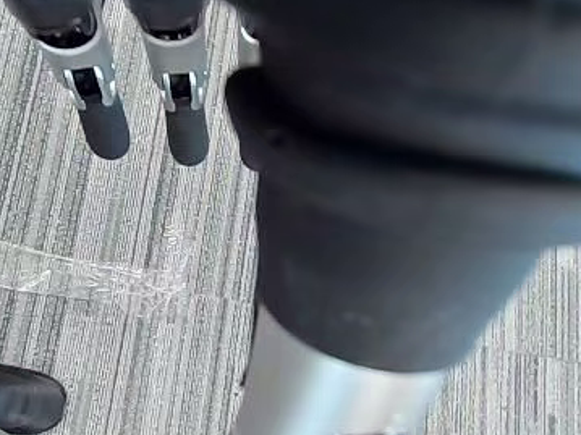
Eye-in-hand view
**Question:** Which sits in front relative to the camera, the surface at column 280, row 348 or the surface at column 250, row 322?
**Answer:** surface at column 280, row 348

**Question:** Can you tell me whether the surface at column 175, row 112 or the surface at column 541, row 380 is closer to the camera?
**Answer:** surface at column 175, row 112

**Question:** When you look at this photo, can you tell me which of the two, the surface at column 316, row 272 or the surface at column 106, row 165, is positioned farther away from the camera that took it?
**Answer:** surface at column 106, row 165

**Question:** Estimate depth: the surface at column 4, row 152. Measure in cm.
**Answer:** 55.7

